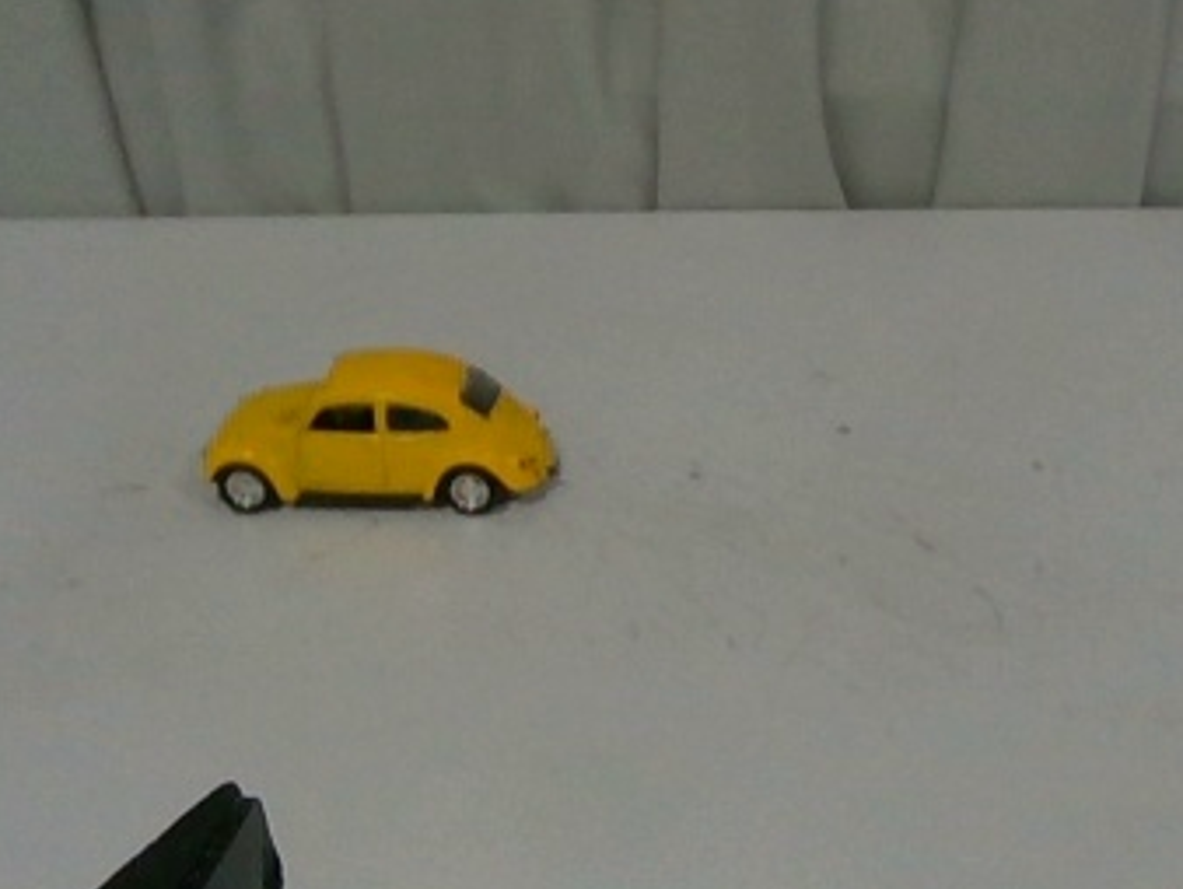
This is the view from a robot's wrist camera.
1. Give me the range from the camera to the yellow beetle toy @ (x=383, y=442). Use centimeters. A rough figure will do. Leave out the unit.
45
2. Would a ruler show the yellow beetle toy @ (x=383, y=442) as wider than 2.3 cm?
yes
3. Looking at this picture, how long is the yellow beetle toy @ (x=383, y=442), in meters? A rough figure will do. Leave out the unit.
0.11
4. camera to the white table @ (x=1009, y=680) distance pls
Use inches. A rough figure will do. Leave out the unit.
18
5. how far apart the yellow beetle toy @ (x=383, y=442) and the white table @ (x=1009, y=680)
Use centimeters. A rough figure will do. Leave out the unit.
22
